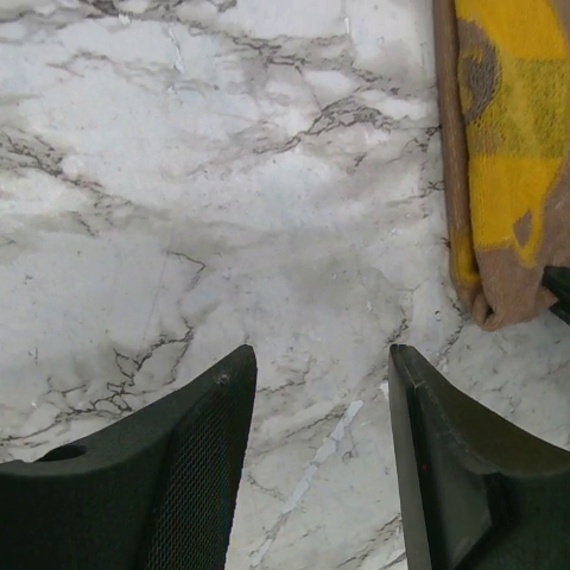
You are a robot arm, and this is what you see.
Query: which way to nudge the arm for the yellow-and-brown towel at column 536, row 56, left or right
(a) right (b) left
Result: (a) right
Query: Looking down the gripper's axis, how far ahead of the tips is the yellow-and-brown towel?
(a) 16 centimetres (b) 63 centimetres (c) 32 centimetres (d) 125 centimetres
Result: (a) 16 centimetres
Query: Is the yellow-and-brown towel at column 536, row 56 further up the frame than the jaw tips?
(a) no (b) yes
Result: (b) yes
